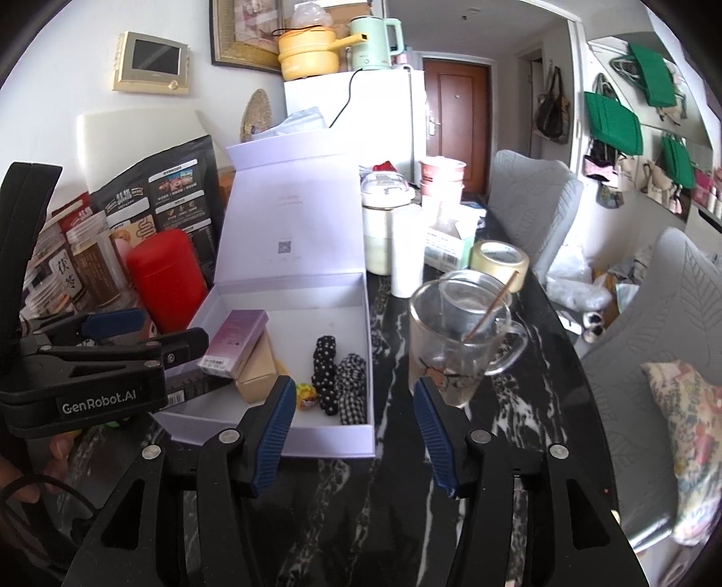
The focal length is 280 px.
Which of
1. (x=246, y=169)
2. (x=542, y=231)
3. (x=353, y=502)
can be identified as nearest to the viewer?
(x=353, y=502)

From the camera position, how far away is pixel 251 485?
0.062 m

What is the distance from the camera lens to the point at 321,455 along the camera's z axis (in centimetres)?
23.0

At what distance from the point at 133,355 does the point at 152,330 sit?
0.257 meters

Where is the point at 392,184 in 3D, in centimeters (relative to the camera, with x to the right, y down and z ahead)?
(5.6, -18.2, 37.8)

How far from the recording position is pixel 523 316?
363mm

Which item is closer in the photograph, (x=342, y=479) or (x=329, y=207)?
(x=342, y=479)

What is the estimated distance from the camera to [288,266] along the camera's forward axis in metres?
0.371

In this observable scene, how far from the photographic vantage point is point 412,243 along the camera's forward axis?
14.41 inches

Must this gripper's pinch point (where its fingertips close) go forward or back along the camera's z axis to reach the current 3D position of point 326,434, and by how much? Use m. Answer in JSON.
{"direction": "forward", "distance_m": 0.073}

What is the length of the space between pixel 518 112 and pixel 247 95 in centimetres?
279.4

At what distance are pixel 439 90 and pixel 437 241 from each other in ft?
11.849

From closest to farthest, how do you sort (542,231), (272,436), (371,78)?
1. (272,436)
2. (542,231)
3. (371,78)

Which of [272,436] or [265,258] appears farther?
[265,258]

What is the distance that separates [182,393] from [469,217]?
0.459 meters

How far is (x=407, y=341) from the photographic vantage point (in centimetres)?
34.5

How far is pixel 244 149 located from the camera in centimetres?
39.1

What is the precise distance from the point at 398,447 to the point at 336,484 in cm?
6.6

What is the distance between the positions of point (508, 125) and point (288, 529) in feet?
11.841

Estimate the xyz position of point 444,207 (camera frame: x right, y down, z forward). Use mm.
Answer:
(155, -175, 441)

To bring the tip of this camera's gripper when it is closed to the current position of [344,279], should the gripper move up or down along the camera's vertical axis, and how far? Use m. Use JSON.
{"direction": "up", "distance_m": 0.075}

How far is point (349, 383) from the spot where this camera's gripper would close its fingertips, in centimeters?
13.2

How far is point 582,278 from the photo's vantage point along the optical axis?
141.5cm

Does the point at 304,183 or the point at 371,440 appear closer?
the point at 371,440

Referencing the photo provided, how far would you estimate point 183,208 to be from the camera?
35.7cm

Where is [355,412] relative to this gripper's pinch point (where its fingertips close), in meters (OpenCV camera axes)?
(-0.001, 0.055, 0.105)

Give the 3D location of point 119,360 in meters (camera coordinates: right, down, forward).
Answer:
(-0.105, 0.023, 0.090)
